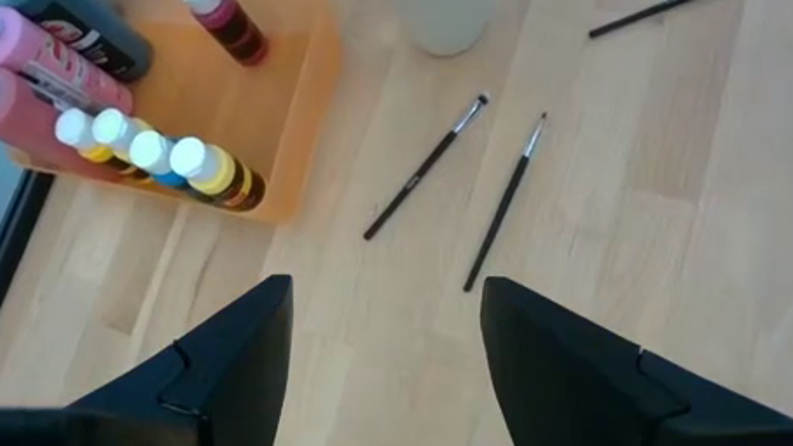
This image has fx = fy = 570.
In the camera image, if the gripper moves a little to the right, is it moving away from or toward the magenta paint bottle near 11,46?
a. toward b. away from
b
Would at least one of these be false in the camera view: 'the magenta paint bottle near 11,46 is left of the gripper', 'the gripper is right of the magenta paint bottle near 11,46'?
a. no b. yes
a
